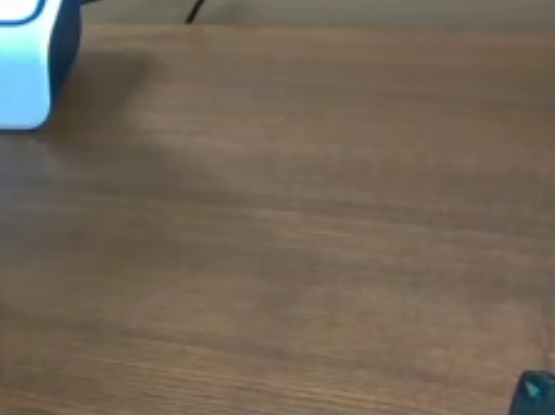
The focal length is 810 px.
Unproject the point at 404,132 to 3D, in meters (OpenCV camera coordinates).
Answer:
(0.071, -0.045, 0.490)

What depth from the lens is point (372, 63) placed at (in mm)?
564

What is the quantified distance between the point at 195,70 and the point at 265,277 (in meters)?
0.222

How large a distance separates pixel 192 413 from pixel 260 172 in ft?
0.552

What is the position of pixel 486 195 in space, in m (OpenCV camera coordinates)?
(0.103, -0.008, 0.440)

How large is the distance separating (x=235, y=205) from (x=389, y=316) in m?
0.104

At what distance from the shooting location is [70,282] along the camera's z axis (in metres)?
0.375

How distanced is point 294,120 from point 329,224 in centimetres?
10.5

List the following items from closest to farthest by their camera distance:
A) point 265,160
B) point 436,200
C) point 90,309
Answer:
point 90,309
point 436,200
point 265,160

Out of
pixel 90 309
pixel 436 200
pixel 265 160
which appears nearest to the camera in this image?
pixel 90 309

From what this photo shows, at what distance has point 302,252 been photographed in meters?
0.400

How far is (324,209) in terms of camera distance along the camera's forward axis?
1.400 feet

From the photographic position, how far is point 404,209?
0.428 metres

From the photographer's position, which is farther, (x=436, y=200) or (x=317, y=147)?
(x=317, y=147)

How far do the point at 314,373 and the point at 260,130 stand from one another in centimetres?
19.2

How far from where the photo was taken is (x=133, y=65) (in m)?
0.564

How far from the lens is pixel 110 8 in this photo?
63.4cm

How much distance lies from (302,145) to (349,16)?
18.7 cm

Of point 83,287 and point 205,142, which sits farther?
point 205,142

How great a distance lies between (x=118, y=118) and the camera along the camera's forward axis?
0.503 metres

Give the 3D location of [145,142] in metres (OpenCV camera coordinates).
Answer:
(-0.080, -0.039, 0.480)

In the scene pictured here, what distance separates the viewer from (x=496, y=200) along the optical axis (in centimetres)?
43.8
